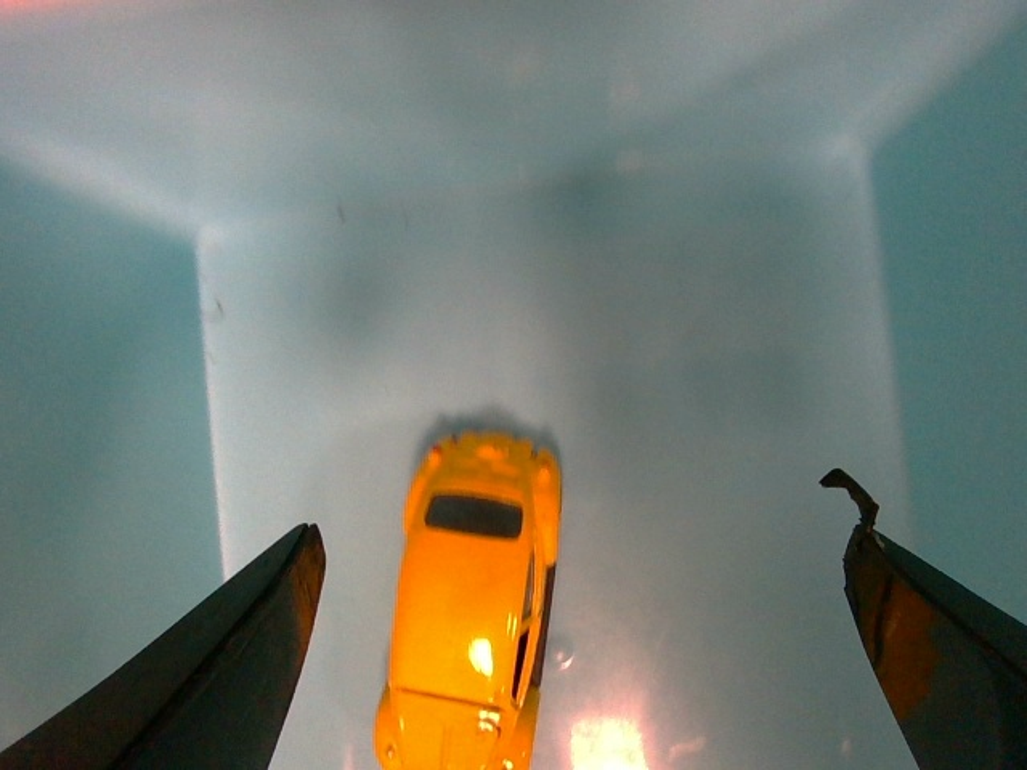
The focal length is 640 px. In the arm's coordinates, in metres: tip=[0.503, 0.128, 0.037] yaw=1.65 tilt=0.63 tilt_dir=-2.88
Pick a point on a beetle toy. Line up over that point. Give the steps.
Beetle toy: at (469, 602)
Where the gripper would land: (579, 493)
Gap right in the image ≈ -0.028 m
Gap up in the image ≈ -0.027 m
Image right, in the arm's axes = (cos(yaw), sin(yaw)) = (cos(1.65), sin(1.65)) = (-0.079, 0.997)
Image up, in the arm's axes = (-sin(yaw), cos(yaw)) = (-0.997, -0.079)
Move = gap right × image right + gap up × image up = -0.028 × (-0.079, 0.997) + (-0.027) × (-0.997, -0.079) = (0.029, -0.026) m
Goal = tip + move = (0.503, 0.128) + (0.029, -0.026) = (0.532, 0.102) m
Distance to move = √(0.029² + (-0.026)²) = 0.039 m
Lined up before moving (within 0.02 m)? 0.039 ≥ 0.02, so no
